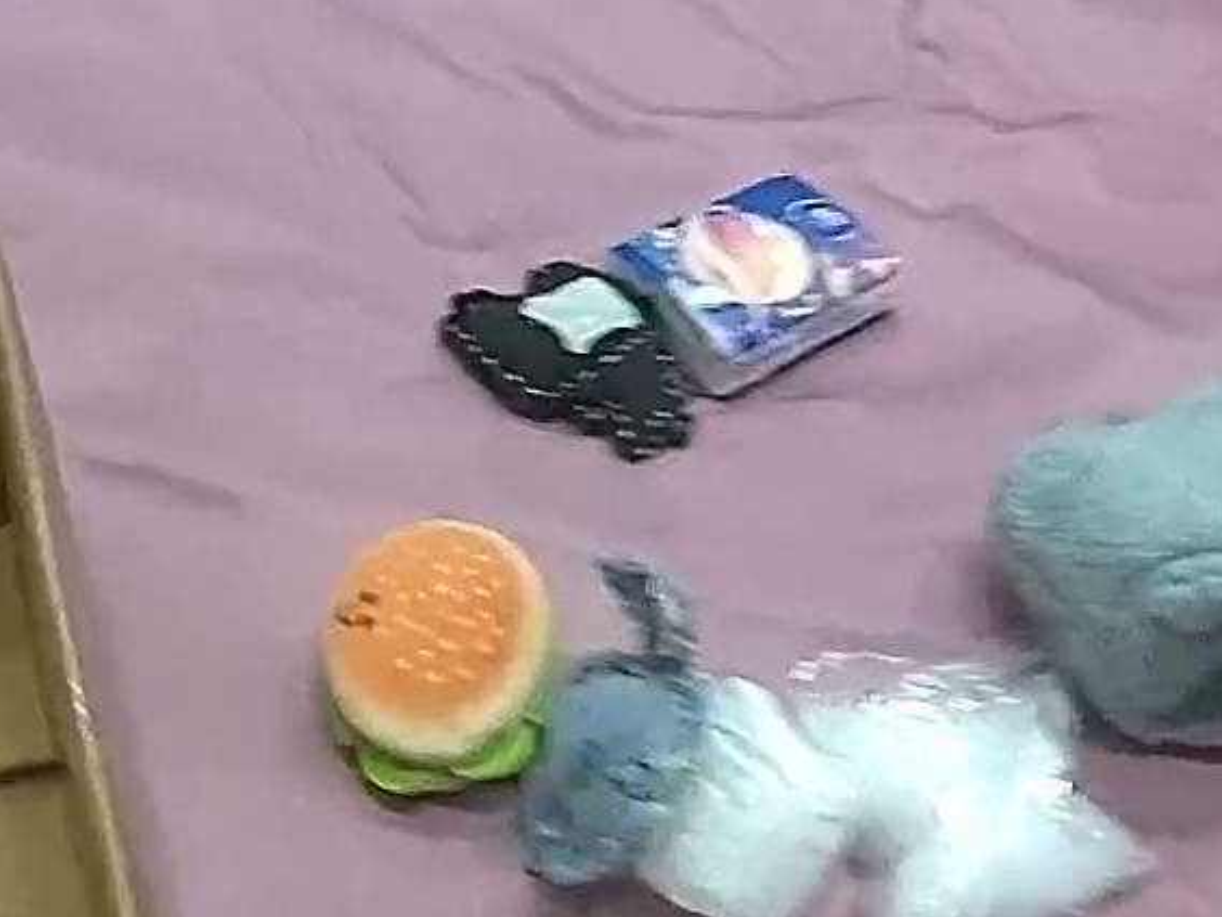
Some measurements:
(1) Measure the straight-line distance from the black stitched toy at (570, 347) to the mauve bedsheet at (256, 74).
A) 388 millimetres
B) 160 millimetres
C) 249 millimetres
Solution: B
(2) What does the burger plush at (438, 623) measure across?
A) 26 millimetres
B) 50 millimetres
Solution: B
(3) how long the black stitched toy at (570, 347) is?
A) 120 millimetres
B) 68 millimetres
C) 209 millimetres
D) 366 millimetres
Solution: B
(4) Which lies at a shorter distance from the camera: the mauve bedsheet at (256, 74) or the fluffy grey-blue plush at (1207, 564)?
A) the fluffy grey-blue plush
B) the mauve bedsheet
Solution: A
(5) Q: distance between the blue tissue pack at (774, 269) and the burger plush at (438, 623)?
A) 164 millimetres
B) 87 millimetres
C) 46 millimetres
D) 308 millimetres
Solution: A
